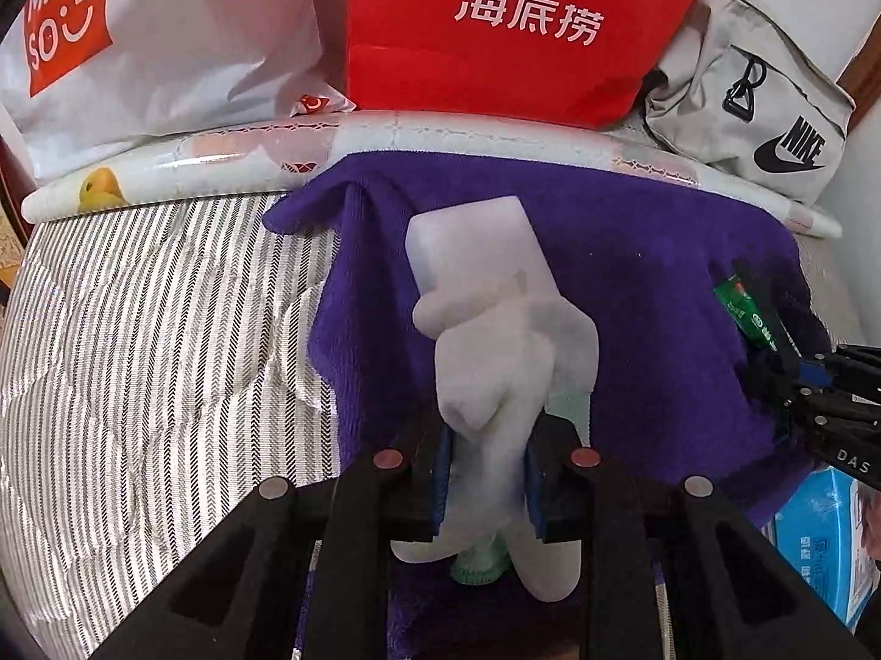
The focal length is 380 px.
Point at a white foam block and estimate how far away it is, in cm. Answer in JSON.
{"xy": [482, 253], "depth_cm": 14.8}
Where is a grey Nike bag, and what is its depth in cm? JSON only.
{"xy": [750, 107], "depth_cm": 23.8}
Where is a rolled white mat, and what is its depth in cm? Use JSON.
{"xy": [183, 168], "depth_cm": 14.7}
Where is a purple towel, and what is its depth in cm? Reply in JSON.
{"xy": [658, 247], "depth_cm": 22.9}
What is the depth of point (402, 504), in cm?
6.7
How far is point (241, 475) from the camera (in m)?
0.120
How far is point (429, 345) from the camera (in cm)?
16.4
